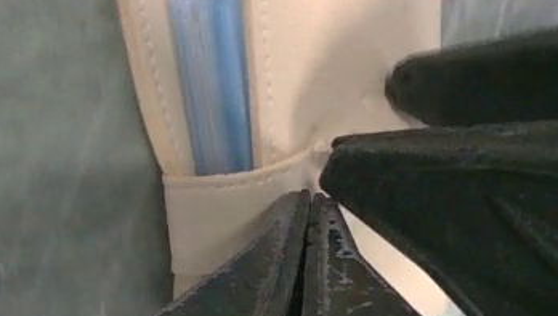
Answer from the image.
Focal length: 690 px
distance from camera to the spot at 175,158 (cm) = 14.2
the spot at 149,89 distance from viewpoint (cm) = 13.8
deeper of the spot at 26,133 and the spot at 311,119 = spot at 311,119
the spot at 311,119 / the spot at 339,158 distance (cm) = 1.8
